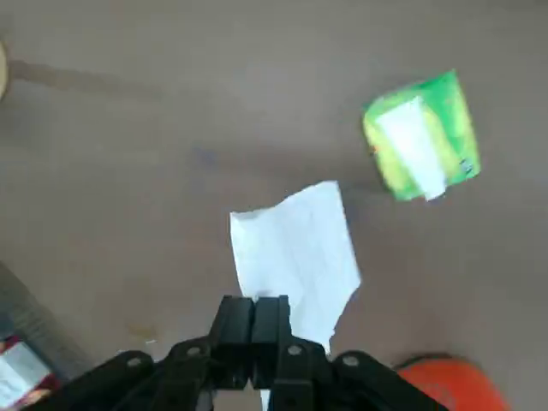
Which one is more distant from the lens: point (59,200) or point (435,52)? Point (59,200)
Point (493,321) is how far from the camera? A rough figure will do. 494 mm
Measure the straight-line distance from the pack at (420,148) to point (403,50). A rough figure will do. 138 mm
If I'm looking through this camera, how far away is the pack at (420,148)? A rough figure will do. 379 mm
Measure point (270,128) to point (59,200), straight line. A rough figure will do. 344 mm
